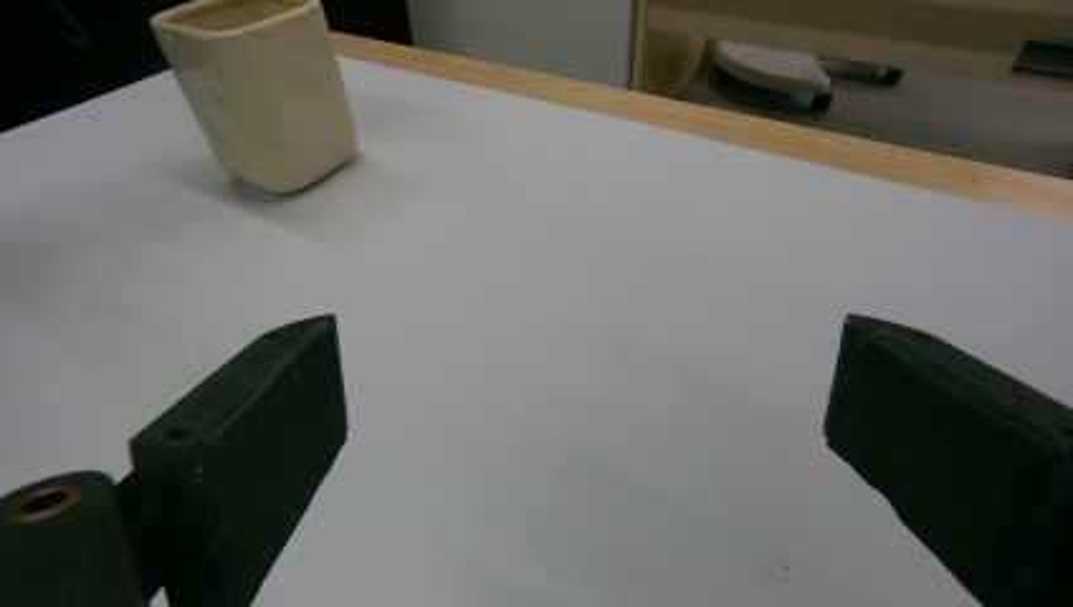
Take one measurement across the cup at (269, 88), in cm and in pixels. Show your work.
Actual size ≈ 9.5 cm
Endpoints: (193, 114), (338, 66)
Size in the image = √((338 - 193)² + (114 - 66)²) = 153 px
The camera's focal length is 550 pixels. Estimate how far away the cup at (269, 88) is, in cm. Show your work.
Distance from the camera = focal length × actual size / size in the image = 550 × 9.5 / 153 = 34.2 cm
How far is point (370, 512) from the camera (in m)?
0.21
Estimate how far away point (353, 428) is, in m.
0.24
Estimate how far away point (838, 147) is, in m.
0.43
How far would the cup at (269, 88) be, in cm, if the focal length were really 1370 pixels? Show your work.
Distance from the camera = focal length × actual size / size in the image = 1370 × 9.5 / 153 = 85.1 cm
